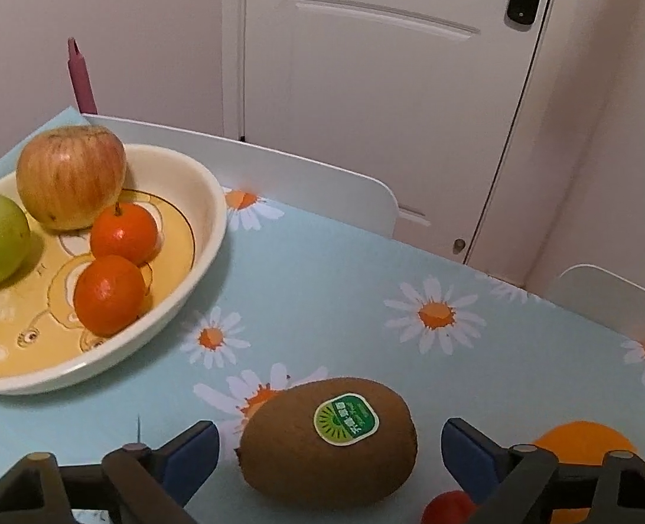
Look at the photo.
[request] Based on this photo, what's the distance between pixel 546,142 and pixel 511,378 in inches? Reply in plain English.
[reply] The real-world distance between pixel 546,142 and pixel 511,378 is approximately 38 inches.
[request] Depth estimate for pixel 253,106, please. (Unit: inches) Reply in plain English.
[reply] In camera coordinates, pixel 253,106 has a depth of 50 inches.
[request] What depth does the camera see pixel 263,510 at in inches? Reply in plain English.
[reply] The range from the camera to pixel 263,510 is 6 inches.
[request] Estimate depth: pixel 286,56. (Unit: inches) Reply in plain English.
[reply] Relative to the camera, pixel 286,56 sits at a depth of 45 inches.
